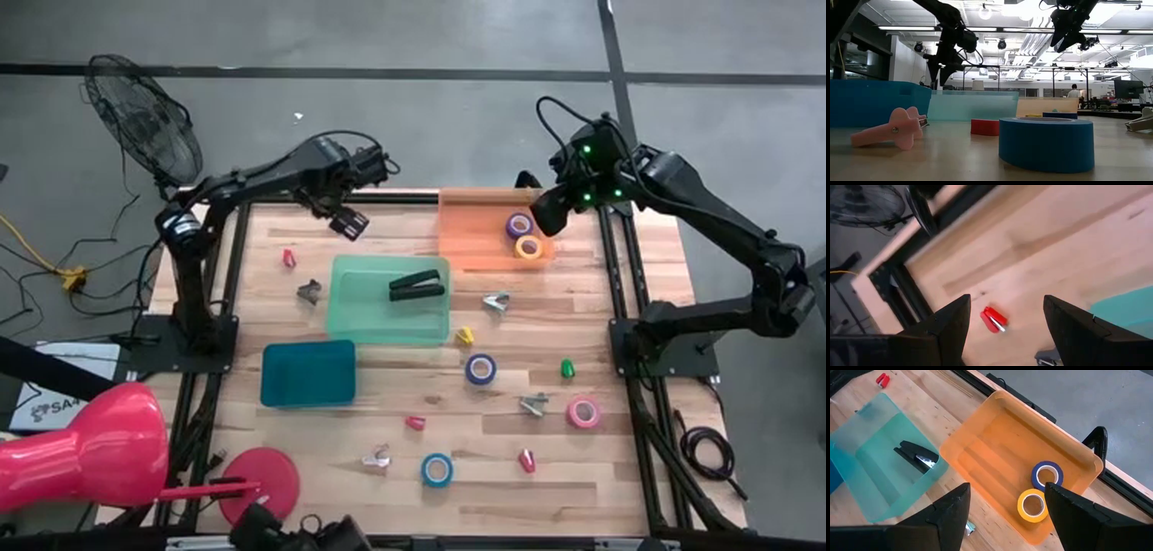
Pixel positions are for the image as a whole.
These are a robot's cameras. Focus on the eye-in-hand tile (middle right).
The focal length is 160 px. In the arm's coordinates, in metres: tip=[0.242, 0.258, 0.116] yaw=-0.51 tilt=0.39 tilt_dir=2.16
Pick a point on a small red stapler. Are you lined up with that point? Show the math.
Small red stapler: at (993, 319)
Where the gripper would land: (1031, 277)
Error right in the image ≈ -0.051 m
Error up in the image ≈ -0.066 m
Image right, in the arm's axes = (cos(yaw), sin(yaw)) = (cos(-0.51), sin(-0.51)) = (0.873, -0.488)
Image up, in the arm's axes = (-sin(yaw), cos(yaw)) = (0.488, 0.873)
Move = error right × image right + error up × image up = -0.051 × (0.873, -0.488) + (-0.066) × (0.488, 0.873) = (-0.077, -0.033) m
Goal = tip + move = (0.242, 0.258) + (-0.077, -0.033) = (0.165, 0.225) m
Length of the move = √((-0.077)² + (-0.033)²) = 0.084 m
Lined up (within 0.02 m)? 0.084 ≥ 0.02, so no
